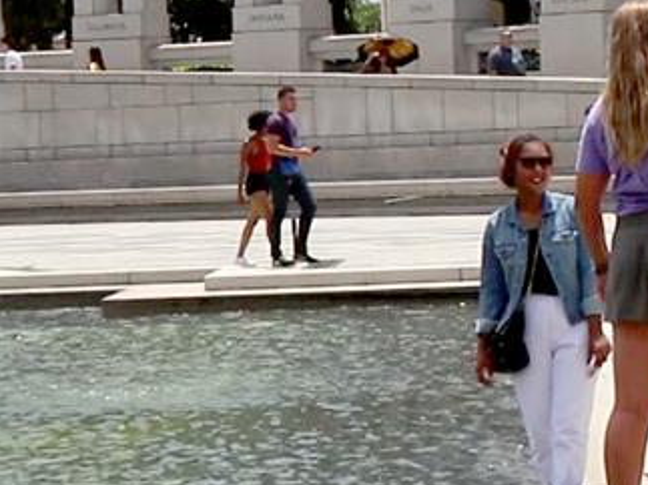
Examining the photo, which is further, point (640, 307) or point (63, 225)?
point (63, 225)

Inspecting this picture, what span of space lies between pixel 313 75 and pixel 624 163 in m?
25.2

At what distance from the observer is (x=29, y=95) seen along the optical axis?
114 ft

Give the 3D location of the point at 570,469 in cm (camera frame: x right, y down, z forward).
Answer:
(79, 73, 911)

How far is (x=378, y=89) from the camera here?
33.0 metres

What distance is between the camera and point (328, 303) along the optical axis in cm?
1928

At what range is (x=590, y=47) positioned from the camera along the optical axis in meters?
34.1

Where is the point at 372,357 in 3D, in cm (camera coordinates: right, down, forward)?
(27, 64, 1580)

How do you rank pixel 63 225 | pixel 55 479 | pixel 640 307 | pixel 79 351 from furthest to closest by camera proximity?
pixel 63 225 → pixel 79 351 → pixel 55 479 → pixel 640 307

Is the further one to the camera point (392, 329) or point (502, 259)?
point (392, 329)

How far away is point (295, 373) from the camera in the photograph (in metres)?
15.2

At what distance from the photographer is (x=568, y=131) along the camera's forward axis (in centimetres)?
3240

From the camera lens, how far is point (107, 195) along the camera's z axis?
108ft

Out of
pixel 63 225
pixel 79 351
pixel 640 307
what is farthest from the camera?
pixel 63 225

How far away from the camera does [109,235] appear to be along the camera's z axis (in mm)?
28888

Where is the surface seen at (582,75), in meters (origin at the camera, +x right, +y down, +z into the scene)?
(3.09, -2.00, 34.15)

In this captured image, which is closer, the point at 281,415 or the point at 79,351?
the point at 281,415

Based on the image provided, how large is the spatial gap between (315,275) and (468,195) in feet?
38.7

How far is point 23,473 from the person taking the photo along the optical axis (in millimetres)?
11572

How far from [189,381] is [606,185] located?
659 centimetres

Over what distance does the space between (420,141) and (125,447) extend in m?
20.9

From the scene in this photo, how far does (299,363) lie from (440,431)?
325cm

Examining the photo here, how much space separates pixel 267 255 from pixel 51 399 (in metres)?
10.4
